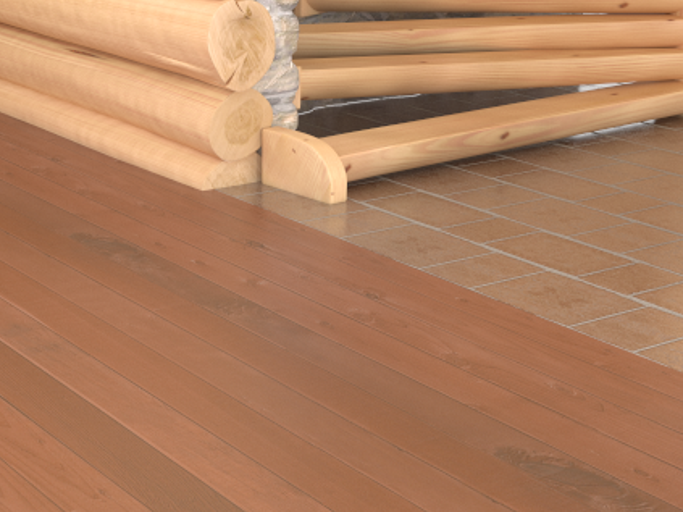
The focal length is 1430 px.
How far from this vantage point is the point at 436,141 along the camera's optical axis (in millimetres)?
7140

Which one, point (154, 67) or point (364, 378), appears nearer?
point (364, 378)

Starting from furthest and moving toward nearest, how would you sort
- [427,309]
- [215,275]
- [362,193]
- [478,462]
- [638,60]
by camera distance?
[638,60], [362,193], [215,275], [427,309], [478,462]

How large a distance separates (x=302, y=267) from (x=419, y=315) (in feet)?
2.31

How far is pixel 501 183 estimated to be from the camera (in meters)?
7.09

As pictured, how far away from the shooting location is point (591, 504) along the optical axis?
3791mm

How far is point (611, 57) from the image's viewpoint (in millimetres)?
8208

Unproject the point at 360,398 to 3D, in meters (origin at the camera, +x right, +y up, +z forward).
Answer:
(0.06, -0.44, 4.45)

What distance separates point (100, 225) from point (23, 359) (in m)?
1.63

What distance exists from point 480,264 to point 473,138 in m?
1.62

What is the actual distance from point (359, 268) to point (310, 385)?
4.09ft

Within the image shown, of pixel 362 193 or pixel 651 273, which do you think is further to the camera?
pixel 362 193

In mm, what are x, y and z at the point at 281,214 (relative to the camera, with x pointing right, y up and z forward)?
(-271, 187, 6492)

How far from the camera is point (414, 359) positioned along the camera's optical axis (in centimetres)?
479

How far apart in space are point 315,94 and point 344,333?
8.56 feet

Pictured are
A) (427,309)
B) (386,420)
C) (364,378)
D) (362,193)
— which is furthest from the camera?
(362,193)

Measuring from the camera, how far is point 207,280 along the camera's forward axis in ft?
18.2

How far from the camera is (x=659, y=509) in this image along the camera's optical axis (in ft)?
12.4

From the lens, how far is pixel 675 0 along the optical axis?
8.54 metres

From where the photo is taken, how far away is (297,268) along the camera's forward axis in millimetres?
5716

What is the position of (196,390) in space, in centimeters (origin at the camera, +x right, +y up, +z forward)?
(-46, -42, 448)

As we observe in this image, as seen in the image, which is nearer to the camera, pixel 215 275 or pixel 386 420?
pixel 386 420

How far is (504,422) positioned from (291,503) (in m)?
0.84
